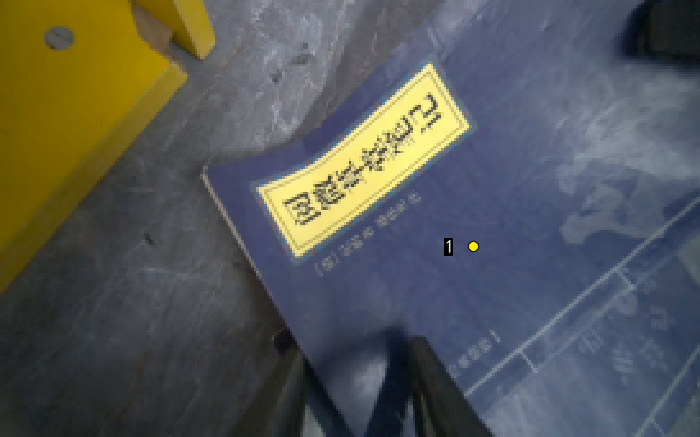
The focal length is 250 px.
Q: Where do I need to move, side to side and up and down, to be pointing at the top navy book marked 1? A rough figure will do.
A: 50 millimeters right / 31 millimeters up
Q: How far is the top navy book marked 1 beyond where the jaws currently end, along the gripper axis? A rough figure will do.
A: 23 millimeters
